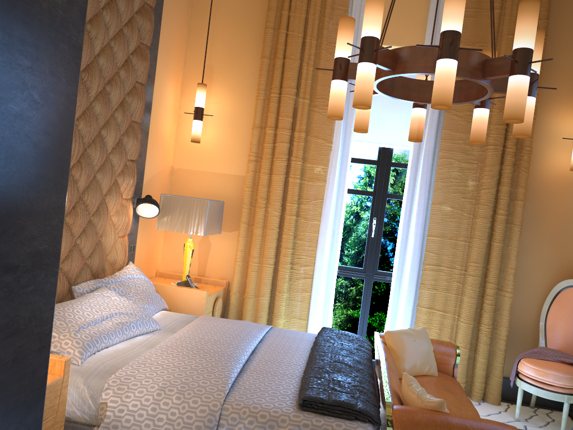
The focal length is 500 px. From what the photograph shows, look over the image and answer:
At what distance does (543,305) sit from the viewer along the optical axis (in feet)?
13.9

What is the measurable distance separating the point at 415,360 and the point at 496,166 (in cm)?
183

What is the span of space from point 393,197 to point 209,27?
2.37m

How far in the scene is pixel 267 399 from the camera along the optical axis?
7.65ft

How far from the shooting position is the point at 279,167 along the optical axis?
4.40 m

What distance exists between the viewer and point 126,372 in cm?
242

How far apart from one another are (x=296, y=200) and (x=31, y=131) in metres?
3.59

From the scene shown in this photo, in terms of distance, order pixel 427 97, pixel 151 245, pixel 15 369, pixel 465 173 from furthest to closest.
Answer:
pixel 151 245
pixel 465 173
pixel 427 97
pixel 15 369

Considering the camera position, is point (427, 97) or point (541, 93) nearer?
point (427, 97)

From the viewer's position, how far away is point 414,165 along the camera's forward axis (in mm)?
4362

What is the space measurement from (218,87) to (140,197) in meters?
1.38

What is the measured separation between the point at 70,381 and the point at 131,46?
233cm

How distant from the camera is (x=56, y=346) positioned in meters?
2.52

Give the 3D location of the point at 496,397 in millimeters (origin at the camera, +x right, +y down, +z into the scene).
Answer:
(1762, 1448, 4171)

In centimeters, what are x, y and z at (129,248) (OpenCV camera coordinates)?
(-125, 19, 396)

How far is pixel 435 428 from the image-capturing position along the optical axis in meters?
2.17

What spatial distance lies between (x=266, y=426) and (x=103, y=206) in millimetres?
1986

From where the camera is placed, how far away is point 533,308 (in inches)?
171

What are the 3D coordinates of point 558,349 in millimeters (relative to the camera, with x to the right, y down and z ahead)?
(2227, 1011, 4058)

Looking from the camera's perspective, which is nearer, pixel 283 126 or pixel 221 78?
pixel 283 126

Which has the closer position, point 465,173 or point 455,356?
point 455,356

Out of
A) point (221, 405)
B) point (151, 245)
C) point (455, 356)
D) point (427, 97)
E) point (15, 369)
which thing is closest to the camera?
point (15, 369)

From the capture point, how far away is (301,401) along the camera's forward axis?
88.6 inches
